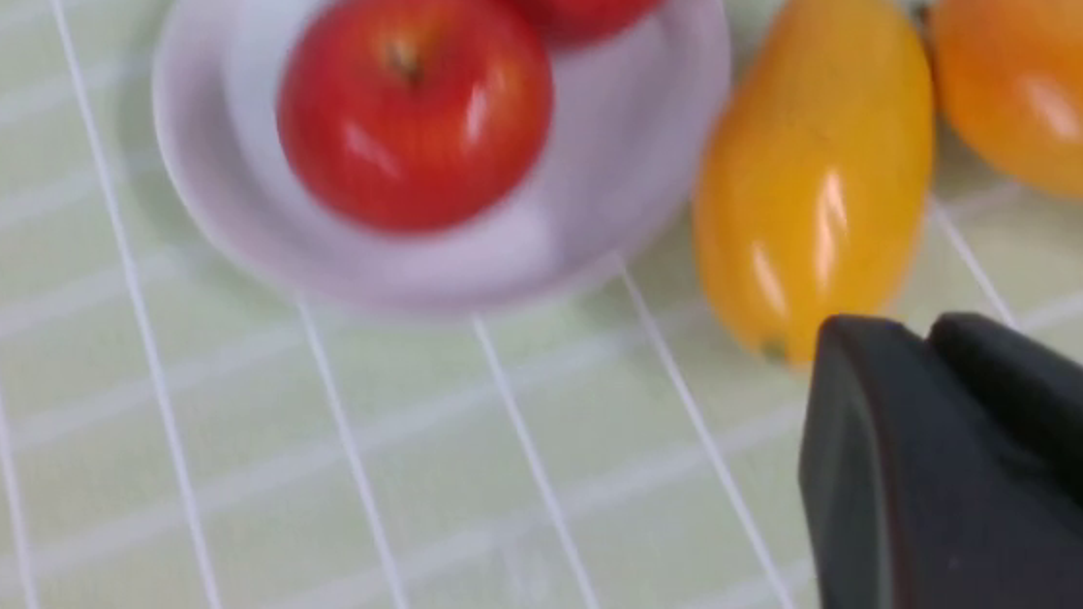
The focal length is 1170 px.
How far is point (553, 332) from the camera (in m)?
0.355
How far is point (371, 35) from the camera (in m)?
0.324
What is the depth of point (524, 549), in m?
0.326
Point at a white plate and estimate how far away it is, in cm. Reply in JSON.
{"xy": [642, 96], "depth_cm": 38.9}
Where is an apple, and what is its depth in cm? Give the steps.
Position in the image: (417, 84)
Edges: (318, 200), (511, 6)
Span in pixels = sqrt((511 - 318)^2 + (200 - 6)^2) = 274 px
Physical span ≈ 7.9 cm
Distance from the camera = focal length * physical span / span in pixels = 1170 * 7.9 / 274 = 33.7 cm
